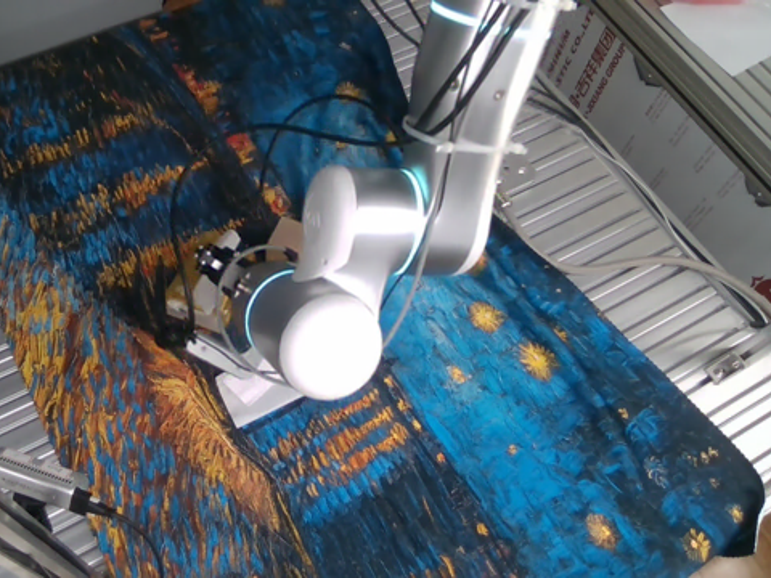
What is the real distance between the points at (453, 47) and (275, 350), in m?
0.292
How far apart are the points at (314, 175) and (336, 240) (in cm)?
6.9
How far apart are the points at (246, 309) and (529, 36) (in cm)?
35.7
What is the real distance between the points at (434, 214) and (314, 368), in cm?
18.1
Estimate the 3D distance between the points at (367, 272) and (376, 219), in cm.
4.7
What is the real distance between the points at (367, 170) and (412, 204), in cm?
5.0
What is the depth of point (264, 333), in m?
0.682
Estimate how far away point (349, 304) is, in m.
0.612
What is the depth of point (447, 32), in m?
0.592
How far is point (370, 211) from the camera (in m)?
0.640
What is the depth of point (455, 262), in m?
0.689
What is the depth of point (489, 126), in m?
0.617
